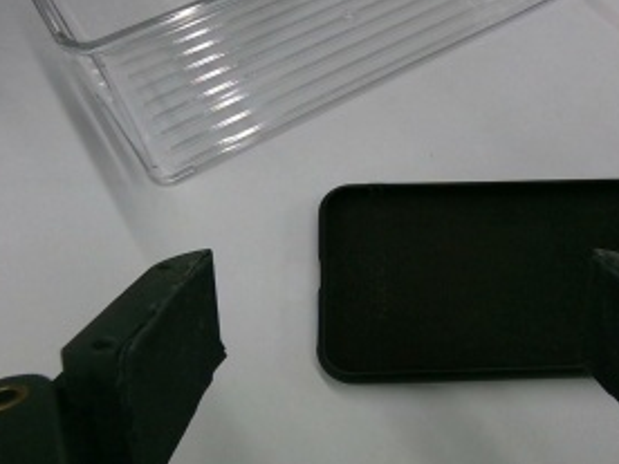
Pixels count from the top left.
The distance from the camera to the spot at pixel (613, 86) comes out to 9 inches.
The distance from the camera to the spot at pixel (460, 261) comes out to 7 inches.
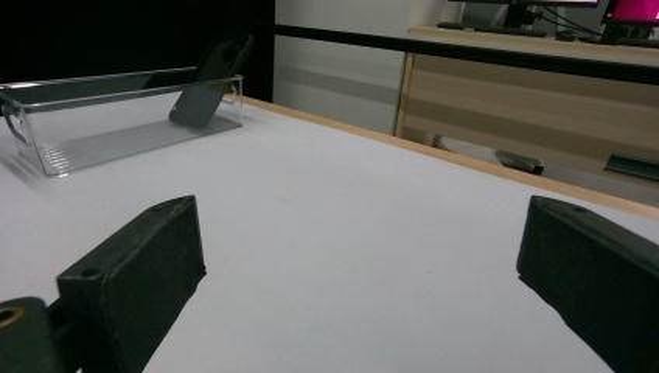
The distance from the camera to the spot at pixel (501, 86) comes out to 51 inches.
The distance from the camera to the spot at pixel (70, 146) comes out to 13 inches.
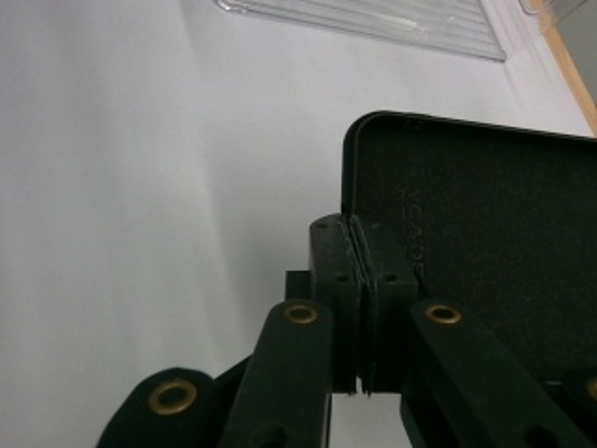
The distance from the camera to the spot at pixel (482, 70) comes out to 12 inches.
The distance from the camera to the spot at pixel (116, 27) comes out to 7 inches.
